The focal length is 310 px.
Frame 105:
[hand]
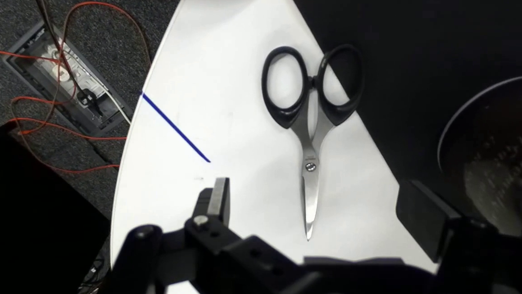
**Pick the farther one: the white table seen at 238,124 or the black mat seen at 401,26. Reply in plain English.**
Of the two, the white table seen at 238,124 and the black mat seen at 401,26, the farther is the white table.

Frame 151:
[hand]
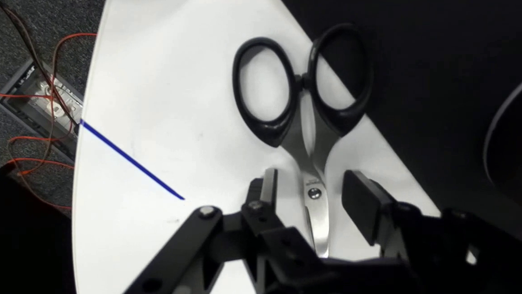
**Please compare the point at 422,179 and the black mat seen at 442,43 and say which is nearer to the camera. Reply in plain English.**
Of the point at 422,179 and the black mat seen at 442,43, the shallower in depth is the black mat seen at 442,43.

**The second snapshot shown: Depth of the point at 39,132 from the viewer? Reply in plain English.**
From where the picture was taken, the point at 39,132 is about 0.917m away.

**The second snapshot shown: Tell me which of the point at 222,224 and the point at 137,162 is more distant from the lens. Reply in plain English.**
Between the point at 222,224 and the point at 137,162, the object deeper in the scene is the point at 137,162.

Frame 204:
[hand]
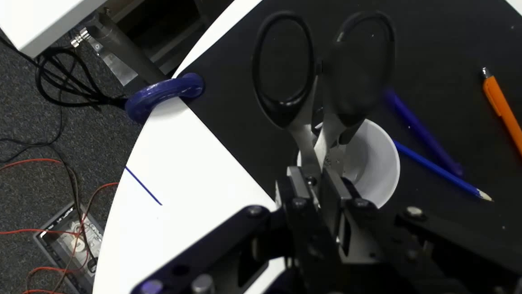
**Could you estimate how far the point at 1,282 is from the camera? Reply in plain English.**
The point at 1,282 lies at roughly 1.050m from the camera.

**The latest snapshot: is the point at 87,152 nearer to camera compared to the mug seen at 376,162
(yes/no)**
no

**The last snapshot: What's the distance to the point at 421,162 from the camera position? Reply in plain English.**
The distance between the lens and the point at 421,162 is 0.362m.

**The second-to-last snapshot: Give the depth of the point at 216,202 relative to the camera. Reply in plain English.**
The image puts the point at 216,202 at a depth of 0.171m.

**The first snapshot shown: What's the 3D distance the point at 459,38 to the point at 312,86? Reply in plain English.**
The direct distance between the point at 459,38 and the point at 312,86 works out to 0.085m.

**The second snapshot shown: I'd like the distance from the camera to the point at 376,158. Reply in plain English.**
From the lens, the point at 376,158 is about 0.160m away.

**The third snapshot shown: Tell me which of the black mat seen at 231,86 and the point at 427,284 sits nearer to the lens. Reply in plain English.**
Looking at the black mat seen at 231,86 and the point at 427,284, the camera sits closer to the point at 427,284.

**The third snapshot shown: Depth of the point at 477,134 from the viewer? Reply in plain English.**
Seen from the camera, the point at 477,134 lies at a depth of 0.370m.

